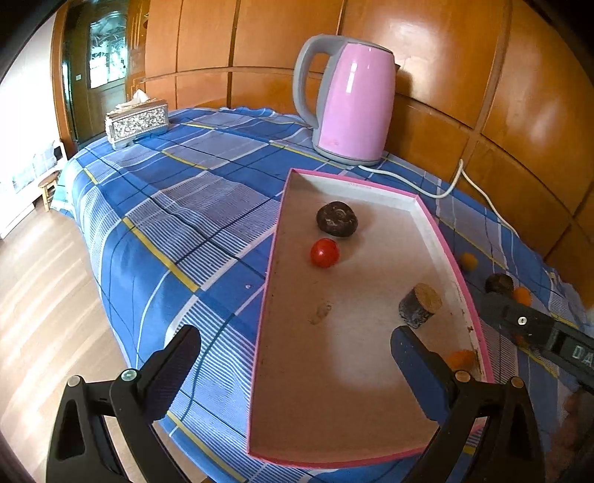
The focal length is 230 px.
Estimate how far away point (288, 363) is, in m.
0.147
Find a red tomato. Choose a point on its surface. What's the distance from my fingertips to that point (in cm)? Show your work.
Where the fingertips would meet: pixel (294, 318), depth ≈ 13.1 cm
Red tomato: pixel (325, 253), depth ≈ 19.9 cm
Forward = object depth − fingertip depth = 19.9 − 13.1 = 6.8 cm
Right of the fingertips ≈ 2.6 cm
Down from the fingertips ≈ -3.9 cm
Total distance = √(forward² + right² + down²) = √(6.8² + 2.6² + (-3.9)²) = 8.3 cm
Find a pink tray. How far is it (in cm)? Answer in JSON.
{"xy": [333, 401], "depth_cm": 13.1}
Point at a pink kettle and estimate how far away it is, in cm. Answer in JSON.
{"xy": [349, 123], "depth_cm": 33.7}
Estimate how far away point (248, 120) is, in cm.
54.9
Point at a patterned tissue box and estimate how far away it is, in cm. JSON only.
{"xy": [129, 123], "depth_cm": 37.4}
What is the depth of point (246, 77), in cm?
56.8
